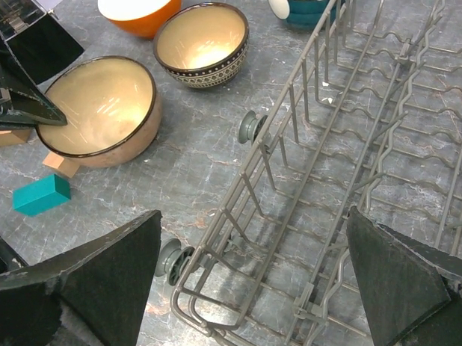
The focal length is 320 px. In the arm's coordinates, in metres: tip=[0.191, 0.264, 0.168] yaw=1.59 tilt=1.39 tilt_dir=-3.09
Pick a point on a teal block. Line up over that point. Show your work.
Teal block: pixel (41, 194)
Where the gripper would land: (286, 282)
Gap right in the picture ~ -0.256 m
Gap up in the picture ~ 0.095 m
Picture right, in the arm's axes = (cos(yaw), sin(yaw)) = (cos(1.59), sin(1.59)) = (-0.019, 1.000)
Picture up, in the arm's axes = (-sin(yaw), cos(yaw)) = (-1.000, -0.019)
Move = gap right * picture right + gap up * picture up = -0.256 * (-0.019, 1.000) + 0.095 * (-1.000, -0.019) = (-0.090, -0.258) m
Target = tip + move = (0.191, 0.264) + (-0.090, -0.258) = (0.101, 0.006) m
Distance to move = sqrt((-0.090)**2 + (-0.258)**2) = 0.273 m
Lined up before the move (within 0.02 m)? 0.273 >= 0.02, so no
